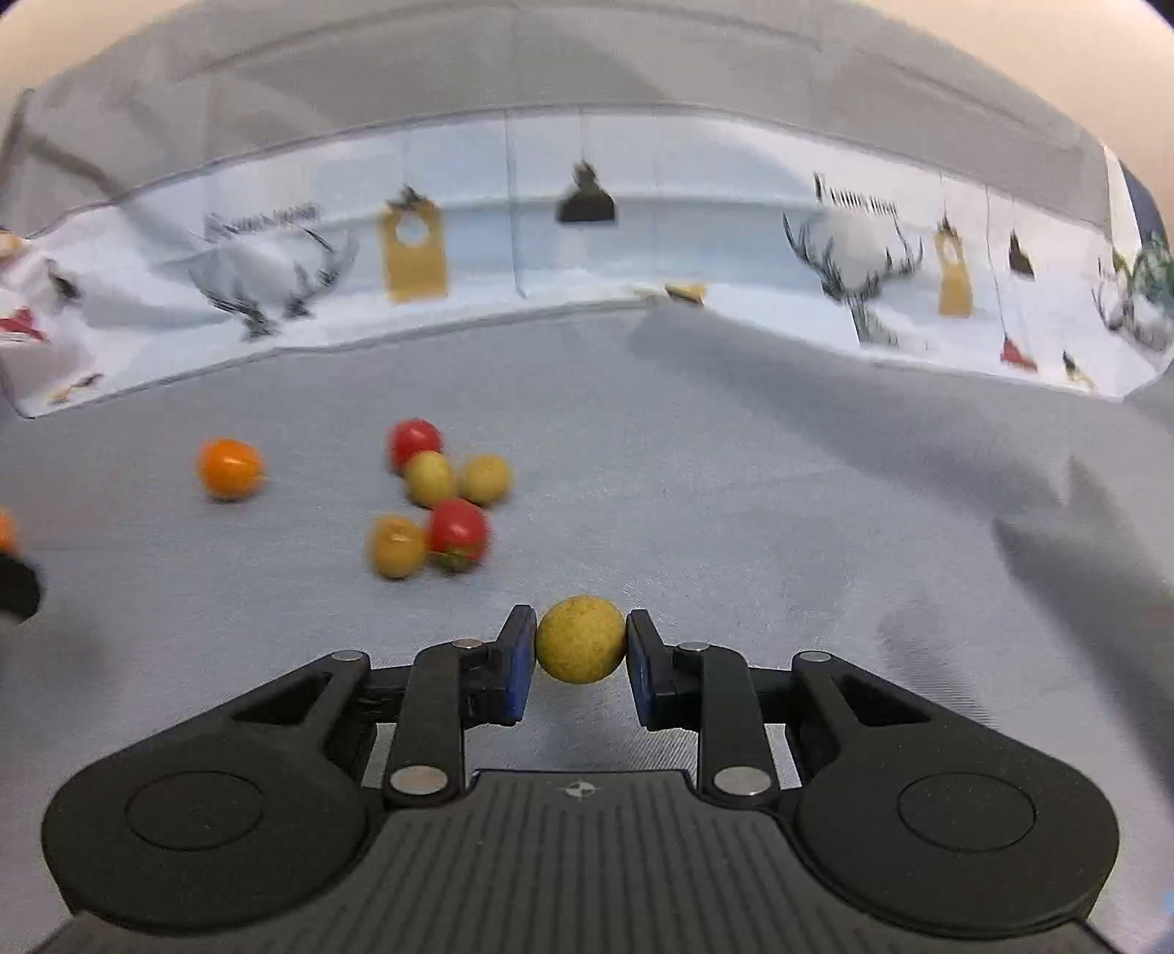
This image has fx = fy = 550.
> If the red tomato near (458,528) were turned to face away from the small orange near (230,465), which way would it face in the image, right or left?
right
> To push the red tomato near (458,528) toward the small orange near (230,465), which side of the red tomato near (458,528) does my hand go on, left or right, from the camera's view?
right
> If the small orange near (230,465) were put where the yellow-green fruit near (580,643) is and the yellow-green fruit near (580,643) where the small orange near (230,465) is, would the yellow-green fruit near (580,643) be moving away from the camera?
yes
